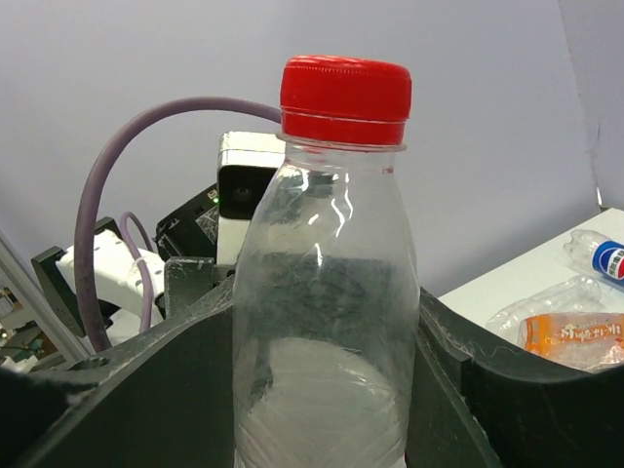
- what is distance of the point at (529, 404) to the camera
Answer in metres.
- Around 0.048 meters.
- Estimate the camera's range to the point at (112, 301). Answer in metres.
- Around 0.429 meters.
- Between the point at (169, 436) and the point at (470, 210), which is nearer the lens?
- The point at (169, 436).
- What's the distance between the point at (112, 301) and the point at (470, 210), in metres?
- Around 0.654 meters.
